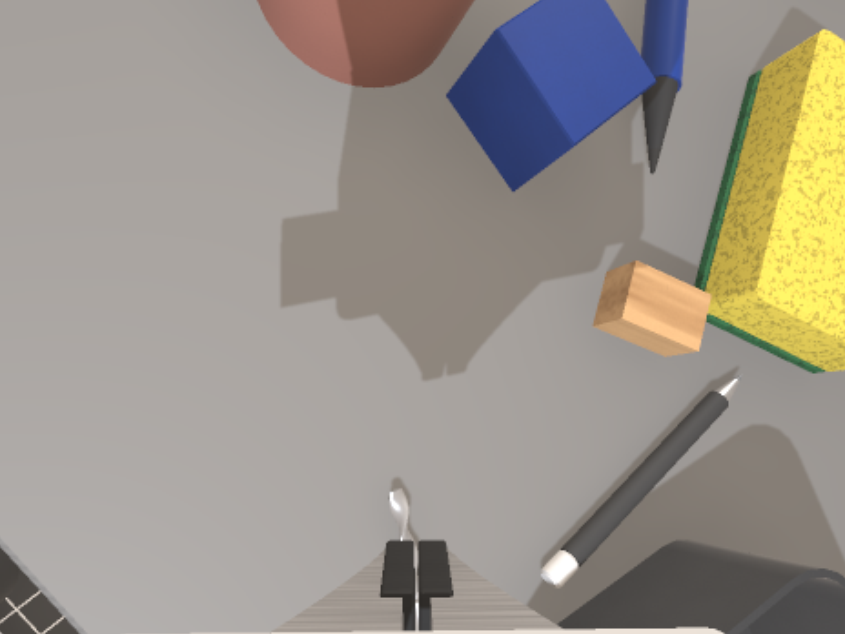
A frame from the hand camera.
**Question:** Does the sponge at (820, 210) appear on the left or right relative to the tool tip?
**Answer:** right

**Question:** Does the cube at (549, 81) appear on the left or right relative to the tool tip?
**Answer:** right

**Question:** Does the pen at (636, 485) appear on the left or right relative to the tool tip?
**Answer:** right

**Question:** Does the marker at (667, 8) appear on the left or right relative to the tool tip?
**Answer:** right

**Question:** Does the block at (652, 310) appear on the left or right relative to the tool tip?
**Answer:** right

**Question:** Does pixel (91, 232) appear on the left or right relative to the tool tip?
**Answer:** left

